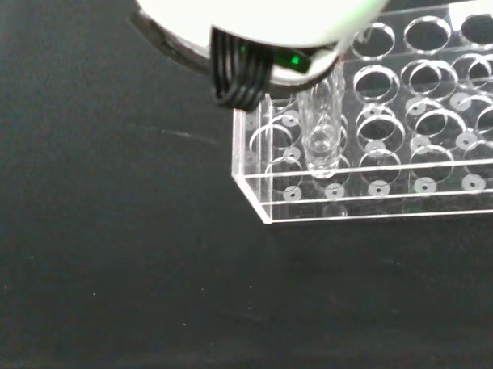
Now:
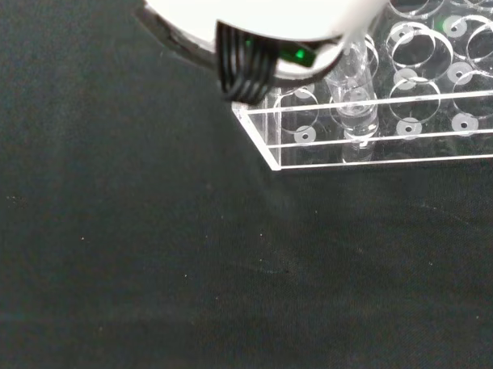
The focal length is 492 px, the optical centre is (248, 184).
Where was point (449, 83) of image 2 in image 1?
[408, 154]
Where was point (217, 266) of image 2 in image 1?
[211, 313]
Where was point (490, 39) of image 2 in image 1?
[442, 117]
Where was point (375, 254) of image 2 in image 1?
[348, 302]
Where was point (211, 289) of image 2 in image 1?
[206, 334]
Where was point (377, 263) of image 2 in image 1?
[350, 310]
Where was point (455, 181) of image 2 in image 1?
[415, 238]
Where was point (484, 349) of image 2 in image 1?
out of view
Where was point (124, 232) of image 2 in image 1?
[130, 283]
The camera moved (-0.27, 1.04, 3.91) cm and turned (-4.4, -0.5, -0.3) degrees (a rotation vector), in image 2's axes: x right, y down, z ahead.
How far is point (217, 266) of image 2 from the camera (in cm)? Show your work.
Match in image 1: (211, 313)
Lens distortion: small
Without the rotation = (211, 313) rotated by (4.4, 0.5, 0.3) degrees = (215, 273)
Parallax in y = 273 - 266 = 7 px, too small to triangulate
Depth by eye ≈ 23.8 cm
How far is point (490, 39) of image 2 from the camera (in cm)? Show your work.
Match in image 1: (442, 117)
Lens distortion: small
Without the rotation = (442, 117) rotated by (4.4, 0.5, 0.3) degrees = (450, 79)
Parallax in x = 450 - 490 = -40 px
Pixels from centre = 450 - 248 = 202 px
Depth = (focal length × move right - pixels from centre × move ahead) / parallax = (492 × (-0.27) - 202 × 3.91) / (-40) = (-132.84 - 789.82) / (-40) = -922.66 / (-40) = 23.1 cm
